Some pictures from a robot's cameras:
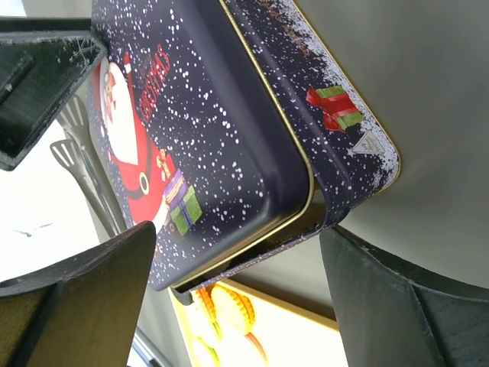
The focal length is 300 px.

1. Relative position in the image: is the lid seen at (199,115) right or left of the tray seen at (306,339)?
left
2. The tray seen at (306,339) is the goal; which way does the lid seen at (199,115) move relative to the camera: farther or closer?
farther
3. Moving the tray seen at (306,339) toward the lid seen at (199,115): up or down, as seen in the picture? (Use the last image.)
up
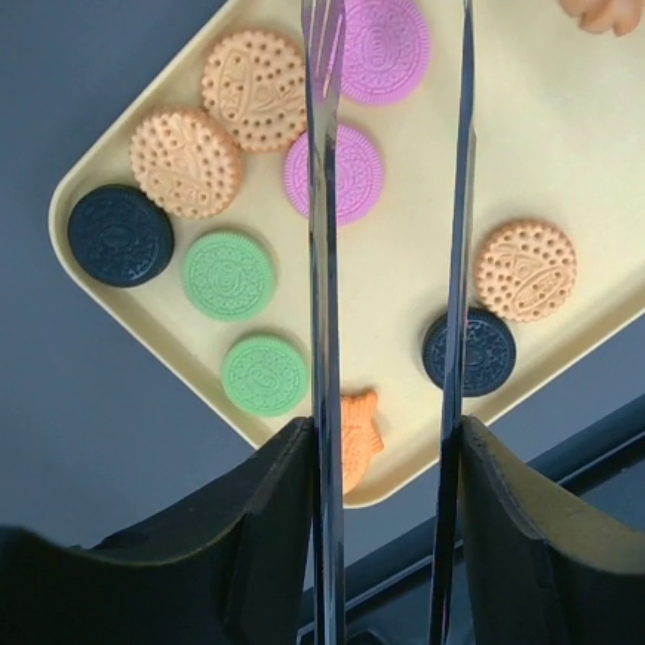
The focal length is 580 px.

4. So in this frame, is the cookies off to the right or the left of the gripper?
left
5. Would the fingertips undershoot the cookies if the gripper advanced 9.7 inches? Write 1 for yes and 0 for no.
0
